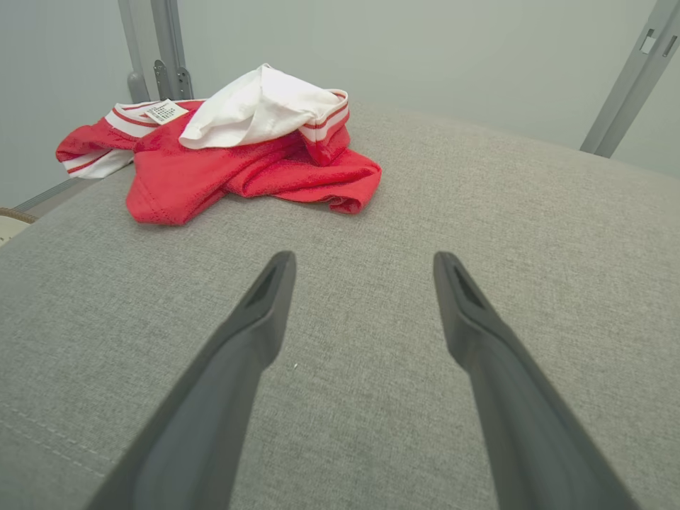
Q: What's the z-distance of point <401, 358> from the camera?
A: 186 millimetres
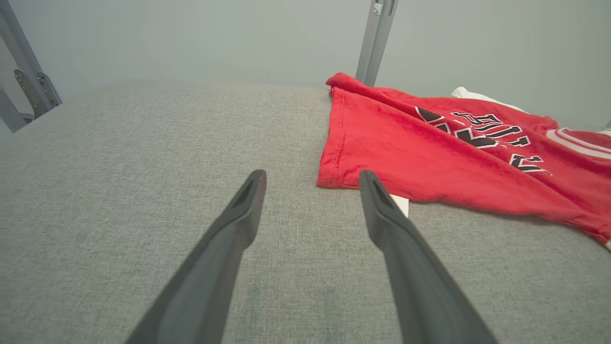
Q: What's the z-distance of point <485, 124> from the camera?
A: 342 millimetres
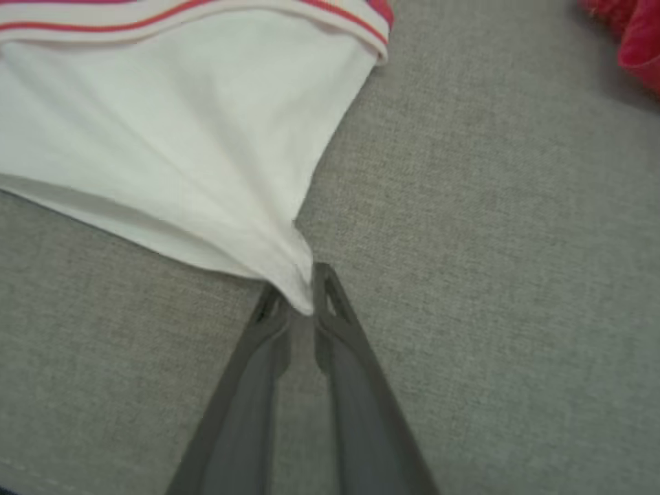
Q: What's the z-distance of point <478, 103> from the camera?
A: 136 millimetres
